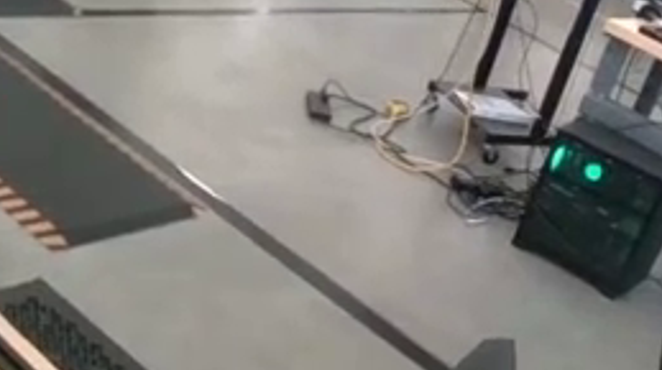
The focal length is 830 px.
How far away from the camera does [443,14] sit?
5.594 metres

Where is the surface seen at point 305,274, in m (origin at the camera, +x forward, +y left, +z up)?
(2.624, 0.065, -0.278)

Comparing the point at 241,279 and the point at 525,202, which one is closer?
the point at 241,279

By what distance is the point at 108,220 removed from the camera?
2.653 meters

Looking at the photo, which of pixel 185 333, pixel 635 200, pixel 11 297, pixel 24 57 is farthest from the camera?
pixel 24 57

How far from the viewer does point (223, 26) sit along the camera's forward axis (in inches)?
175.21

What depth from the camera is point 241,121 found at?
11.562ft

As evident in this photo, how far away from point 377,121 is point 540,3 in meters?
1.931

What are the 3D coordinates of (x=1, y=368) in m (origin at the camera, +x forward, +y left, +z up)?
(0.720, 0.256, -0.148)

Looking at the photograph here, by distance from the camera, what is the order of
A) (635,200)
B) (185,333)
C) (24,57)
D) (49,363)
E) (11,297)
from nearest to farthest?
(49,363) < (11,297) < (185,333) < (635,200) < (24,57)

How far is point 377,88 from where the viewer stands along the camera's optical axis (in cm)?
424.9

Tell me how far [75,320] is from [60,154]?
177.2 centimetres

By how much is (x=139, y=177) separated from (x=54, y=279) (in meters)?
0.664

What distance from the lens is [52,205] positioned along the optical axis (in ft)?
8.709

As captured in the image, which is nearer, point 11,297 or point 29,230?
point 11,297

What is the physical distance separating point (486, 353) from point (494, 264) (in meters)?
2.923

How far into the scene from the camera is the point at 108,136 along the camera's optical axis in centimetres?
313.7

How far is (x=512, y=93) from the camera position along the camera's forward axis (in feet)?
13.421

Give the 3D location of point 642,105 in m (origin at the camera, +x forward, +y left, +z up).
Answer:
(3.253, -1.277, 0.331)

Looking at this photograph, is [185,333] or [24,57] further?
[24,57]

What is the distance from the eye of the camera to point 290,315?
241.6 cm

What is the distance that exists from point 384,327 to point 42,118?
1.465m

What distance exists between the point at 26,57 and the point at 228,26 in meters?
1.185
